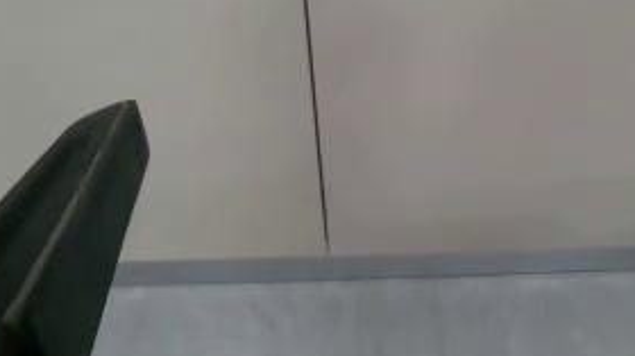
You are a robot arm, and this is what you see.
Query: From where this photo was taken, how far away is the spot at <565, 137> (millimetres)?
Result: It's about 681 mm away.
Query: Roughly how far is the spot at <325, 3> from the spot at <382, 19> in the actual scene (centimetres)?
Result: It comes to 4.8 cm.
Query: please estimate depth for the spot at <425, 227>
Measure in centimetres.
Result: Somewhere near 77.8 cm.
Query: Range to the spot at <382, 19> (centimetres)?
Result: It's roughly 59.3 cm from the lens.
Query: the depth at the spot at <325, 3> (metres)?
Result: I'd say 0.583 m.
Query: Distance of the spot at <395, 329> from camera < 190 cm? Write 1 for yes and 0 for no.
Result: 1
